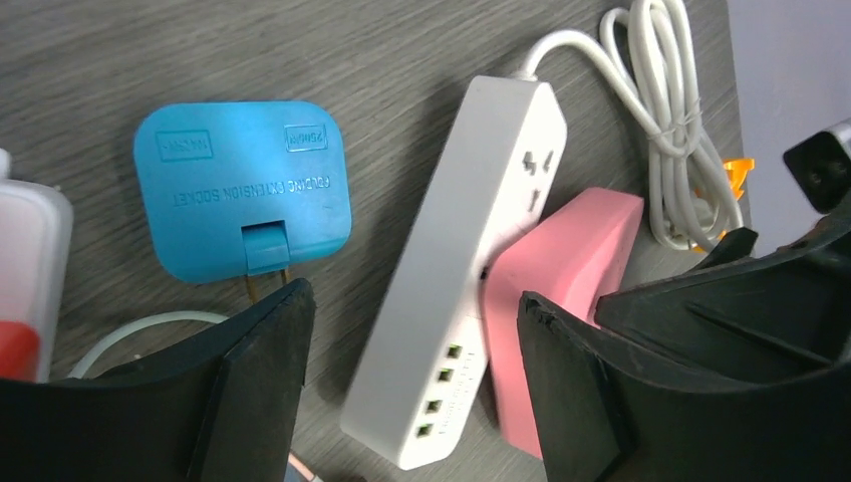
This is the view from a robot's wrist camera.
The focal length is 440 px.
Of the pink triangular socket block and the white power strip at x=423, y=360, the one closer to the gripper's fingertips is the white power strip.
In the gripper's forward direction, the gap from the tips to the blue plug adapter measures one inch.
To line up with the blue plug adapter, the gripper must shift left.
